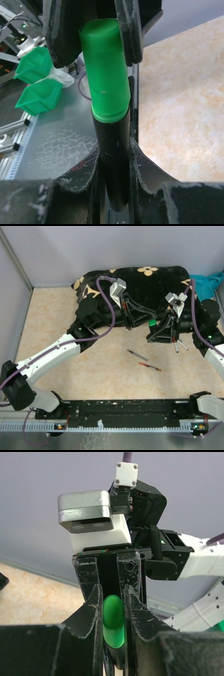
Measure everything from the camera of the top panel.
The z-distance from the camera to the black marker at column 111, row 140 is 3.7 inches.
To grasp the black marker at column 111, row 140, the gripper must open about 0.6 inches.
